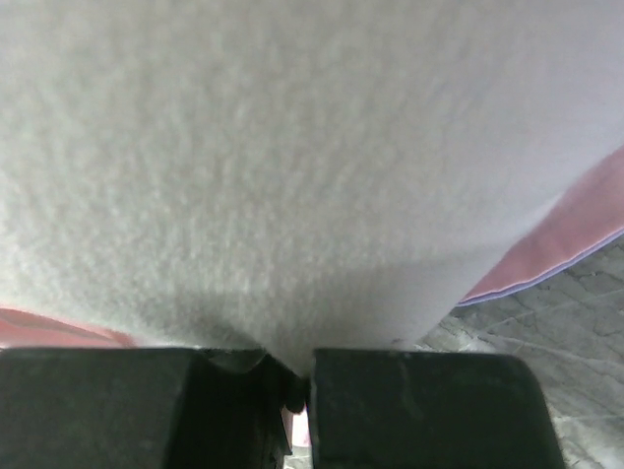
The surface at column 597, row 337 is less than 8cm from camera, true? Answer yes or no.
No.

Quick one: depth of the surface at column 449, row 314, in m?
Approx. 0.162m.

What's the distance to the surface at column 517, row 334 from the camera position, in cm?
Approx. 14.6cm.

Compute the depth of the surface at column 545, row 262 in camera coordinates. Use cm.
Approx. 12.3cm.

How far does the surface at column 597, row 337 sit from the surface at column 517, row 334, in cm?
Approx. 2.6cm.

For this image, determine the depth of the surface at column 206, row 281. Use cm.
Approx. 7.5cm.

